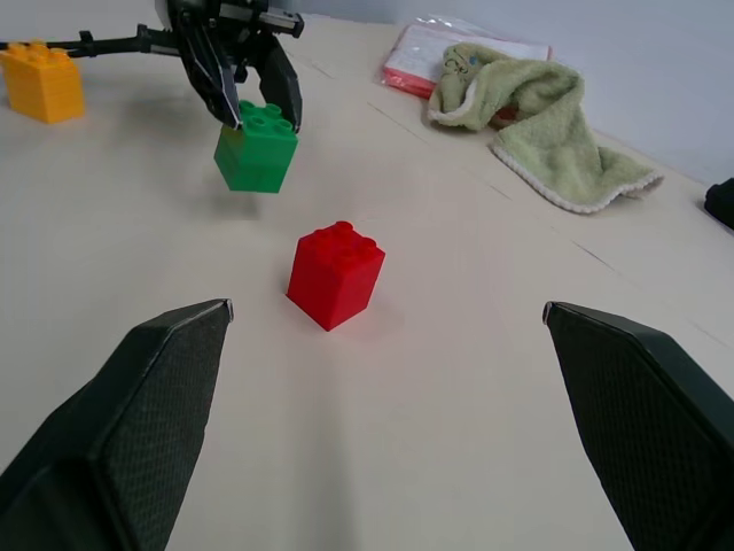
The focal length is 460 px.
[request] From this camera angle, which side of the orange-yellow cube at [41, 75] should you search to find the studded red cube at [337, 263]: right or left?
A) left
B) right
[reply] B) right
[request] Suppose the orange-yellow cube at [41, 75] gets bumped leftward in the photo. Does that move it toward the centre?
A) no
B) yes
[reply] A) no
